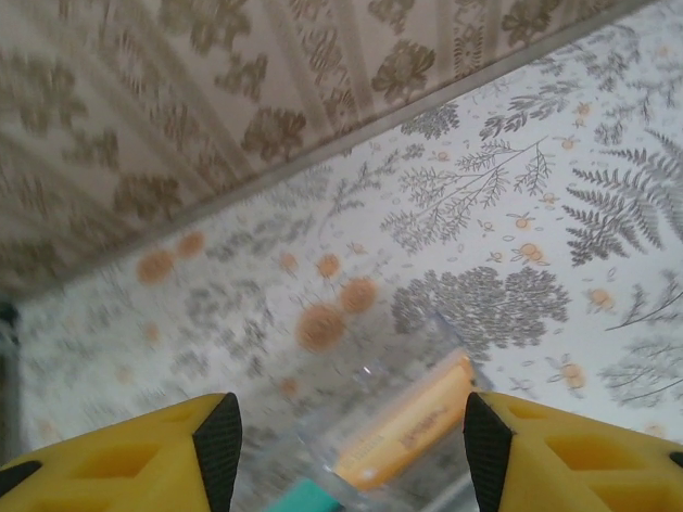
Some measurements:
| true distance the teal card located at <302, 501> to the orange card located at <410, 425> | 0.07 m |
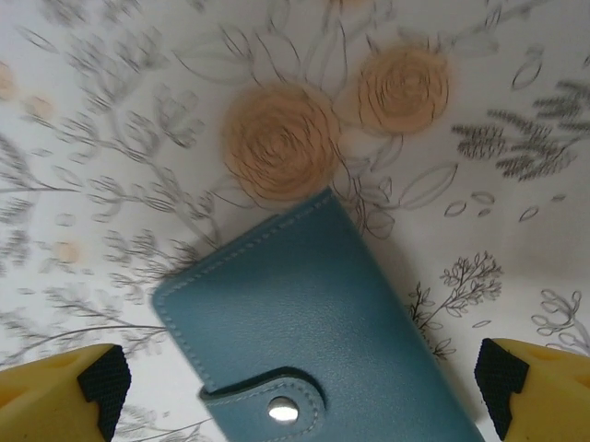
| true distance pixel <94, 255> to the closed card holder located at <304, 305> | 0.09 m |
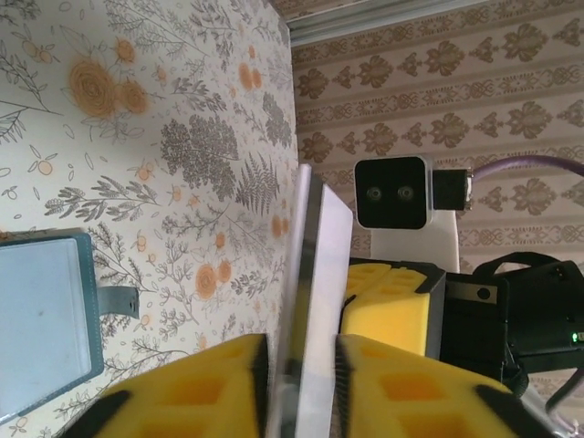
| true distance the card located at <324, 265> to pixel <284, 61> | 0.66 m |
